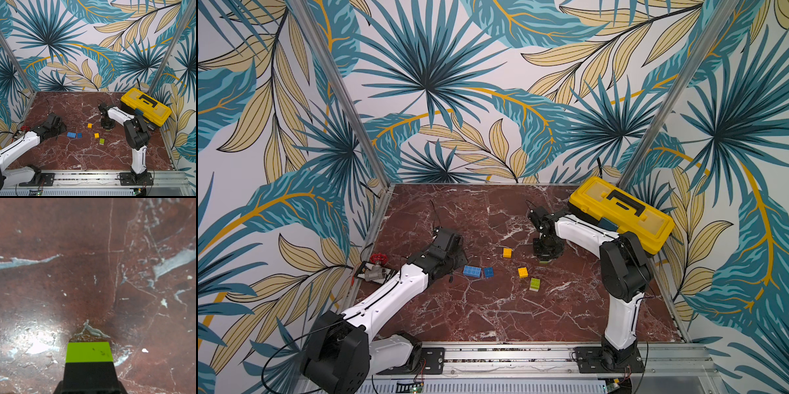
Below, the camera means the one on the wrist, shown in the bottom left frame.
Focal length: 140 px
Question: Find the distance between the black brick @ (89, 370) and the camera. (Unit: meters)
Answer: Roughly 0.084 meters.

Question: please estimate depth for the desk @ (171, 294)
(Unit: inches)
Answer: Roughly 3.8 inches.

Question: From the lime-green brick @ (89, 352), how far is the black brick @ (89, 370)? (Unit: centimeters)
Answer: Looks like 1.5 centimeters.

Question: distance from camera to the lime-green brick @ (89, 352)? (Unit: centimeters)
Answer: 9.7 centimeters.

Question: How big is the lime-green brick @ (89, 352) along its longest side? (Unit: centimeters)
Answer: I make the lime-green brick @ (89, 352) about 3.2 centimeters.

